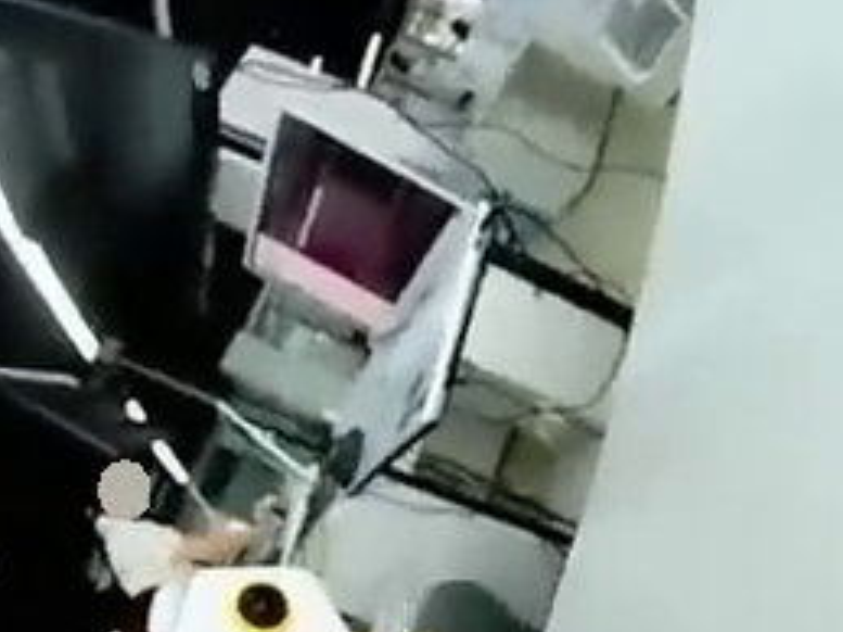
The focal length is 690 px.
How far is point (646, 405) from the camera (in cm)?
46.5
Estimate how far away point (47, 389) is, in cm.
138.2
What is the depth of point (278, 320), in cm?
532.9
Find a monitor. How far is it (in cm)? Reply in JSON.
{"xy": [346, 223], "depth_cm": 79.1}
